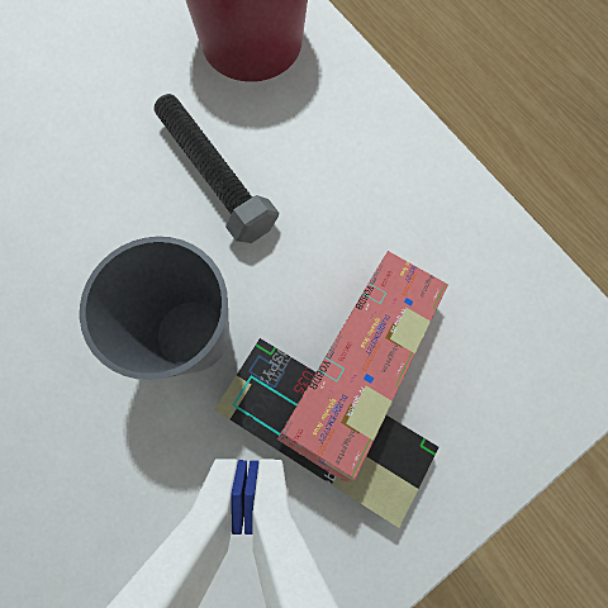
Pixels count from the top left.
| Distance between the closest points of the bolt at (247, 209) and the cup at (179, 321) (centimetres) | 4.1 |
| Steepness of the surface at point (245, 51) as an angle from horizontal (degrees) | 86 |
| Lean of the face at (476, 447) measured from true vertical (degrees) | 90 |
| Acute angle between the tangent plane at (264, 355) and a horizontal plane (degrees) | 0 |
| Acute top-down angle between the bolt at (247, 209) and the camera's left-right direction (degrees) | 54 |
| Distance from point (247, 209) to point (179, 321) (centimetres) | 8.7 |
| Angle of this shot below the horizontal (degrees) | 76 |
